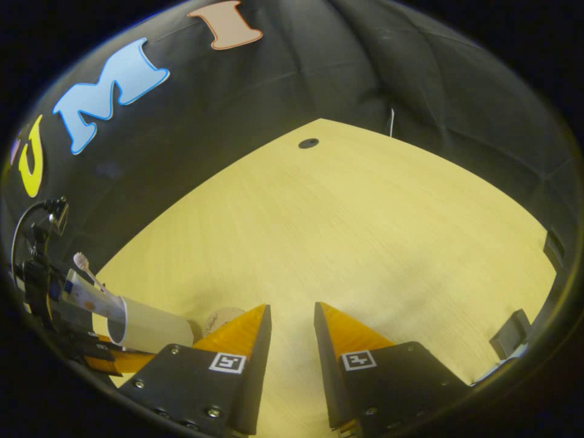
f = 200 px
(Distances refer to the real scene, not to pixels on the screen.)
Prompt: How distant is pixel (412, 178) from pixel (374, 312)?
Response: Around 0.239m

Prompt: What is the Euclidean distance between pixel (143, 142) and pixel (249, 259)?
Response: Around 0.454m

Prompt: How far into the scene is pixel (349, 306), counting from the camera?
Response: Around 0.184m

Prompt: Let me know whether pixel (143, 142) is farther from the camera than 0.2m. Yes or no?
Response: Yes

Prompt: Distance of pixel (218, 194) from the lens?
Response: Around 0.464m

Prompt: the depth at pixel (412, 178)?
Response: Around 0.277m

